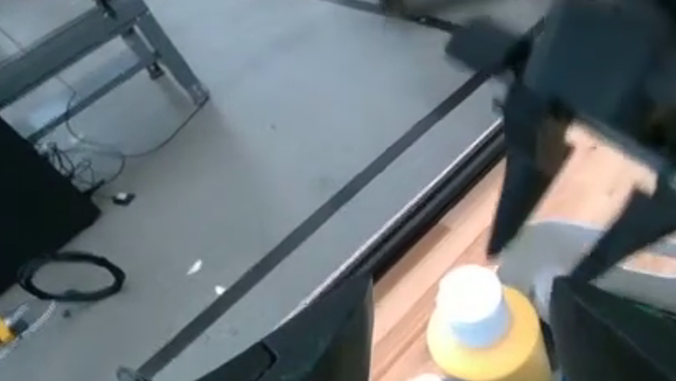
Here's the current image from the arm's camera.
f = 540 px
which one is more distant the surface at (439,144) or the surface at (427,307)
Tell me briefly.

Looks like the surface at (439,144).

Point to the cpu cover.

No cpu cover in view, so I can't say.

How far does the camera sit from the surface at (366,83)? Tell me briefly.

Estimated at 231 cm.

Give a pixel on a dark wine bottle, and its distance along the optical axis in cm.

I can't spot any dark wine bottle.

